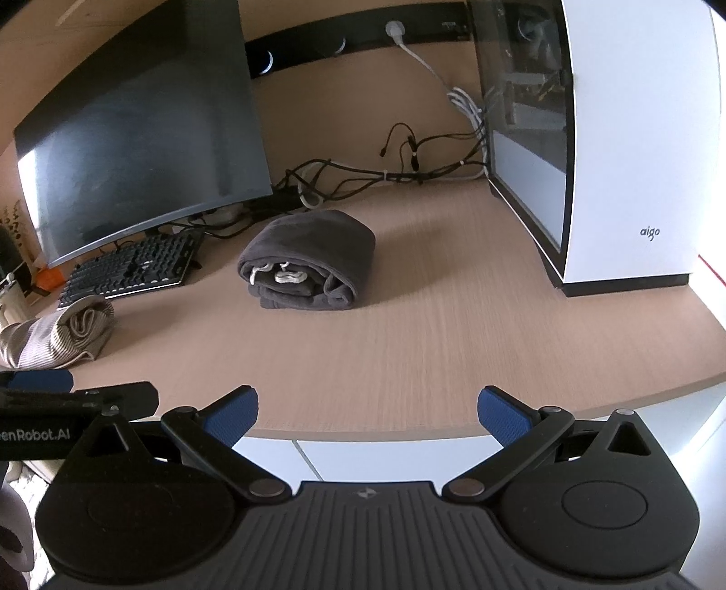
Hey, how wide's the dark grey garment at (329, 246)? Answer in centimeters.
15.7 centimeters, roughly.

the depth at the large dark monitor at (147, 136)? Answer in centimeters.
It's 45.7 centimeters away.

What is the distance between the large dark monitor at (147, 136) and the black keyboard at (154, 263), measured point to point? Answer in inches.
Best guess: 9.2 inches.

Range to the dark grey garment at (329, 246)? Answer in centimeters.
Roughly 38.3 centimeters from the viewpoint.

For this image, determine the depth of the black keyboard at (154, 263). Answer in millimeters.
Close to 526 millimeters.

